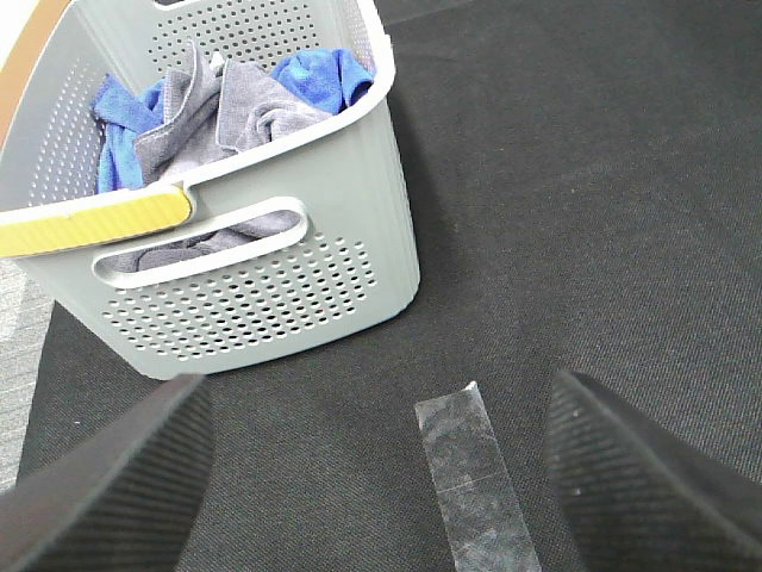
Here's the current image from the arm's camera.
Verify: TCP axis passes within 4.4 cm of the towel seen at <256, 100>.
no

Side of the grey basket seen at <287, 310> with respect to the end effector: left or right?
left

